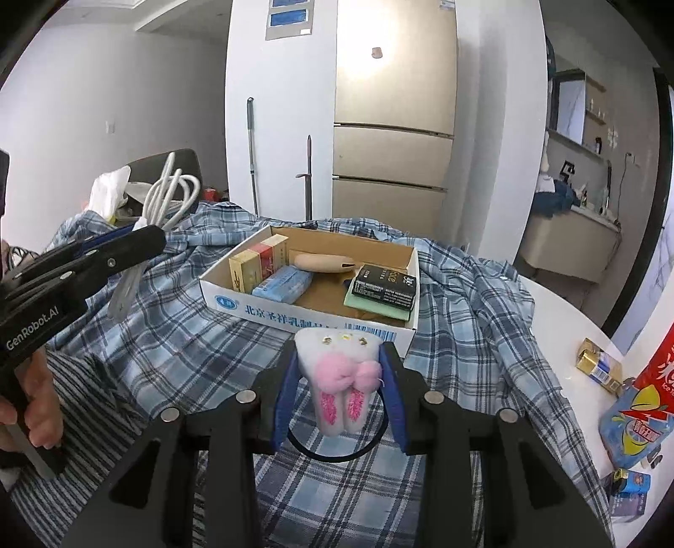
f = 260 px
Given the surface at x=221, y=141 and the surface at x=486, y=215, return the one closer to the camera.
The surface at x=486, y=215.
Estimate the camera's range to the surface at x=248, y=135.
Approx. 1.529 m.
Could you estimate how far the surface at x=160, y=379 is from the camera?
Approx. 0.193 m.
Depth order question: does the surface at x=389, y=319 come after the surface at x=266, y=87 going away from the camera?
No.
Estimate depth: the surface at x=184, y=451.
Approx. 0.053 m.
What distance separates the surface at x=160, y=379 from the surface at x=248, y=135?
Approx. 1.796 m.
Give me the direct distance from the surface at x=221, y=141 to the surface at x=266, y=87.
Approx. 2.032 m.
